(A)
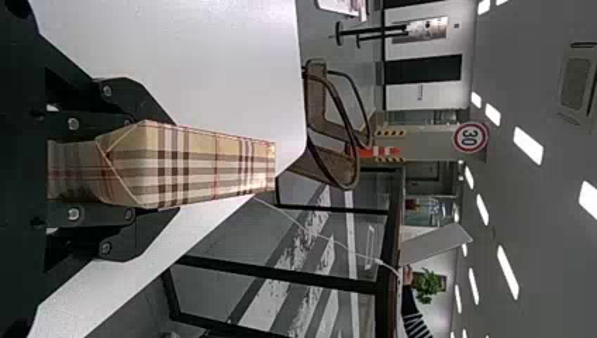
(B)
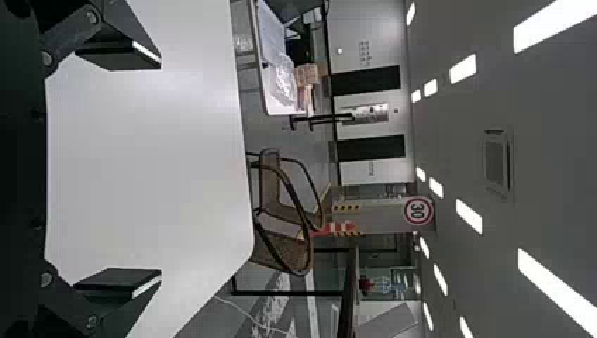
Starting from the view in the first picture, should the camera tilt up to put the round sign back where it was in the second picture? yes
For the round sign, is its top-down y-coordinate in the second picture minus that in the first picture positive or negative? positive
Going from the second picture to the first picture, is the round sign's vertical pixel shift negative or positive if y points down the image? negative
